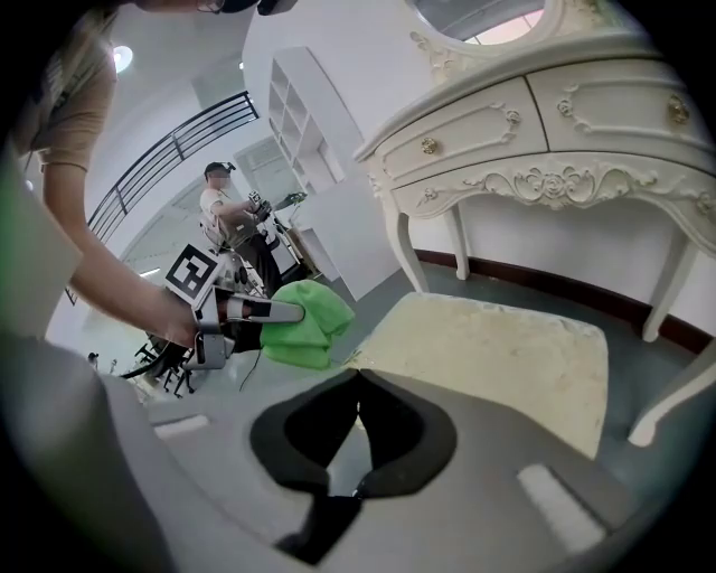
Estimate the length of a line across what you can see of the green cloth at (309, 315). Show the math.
Actual size ≈ 13.5 cm
Endpoints: (285, 363), (324, 286)
Apparent size = √((324 - 285)² + (363 - 286)²) = 86 px
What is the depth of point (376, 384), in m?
0.090
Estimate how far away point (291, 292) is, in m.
0.253
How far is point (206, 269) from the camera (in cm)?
15.8
